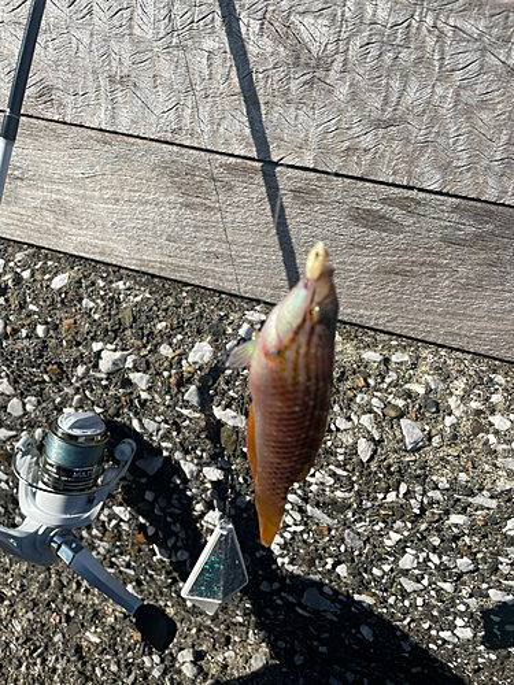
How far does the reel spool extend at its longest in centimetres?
4.3
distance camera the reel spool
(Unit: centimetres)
49.6
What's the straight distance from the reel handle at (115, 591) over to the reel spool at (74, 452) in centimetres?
7.1
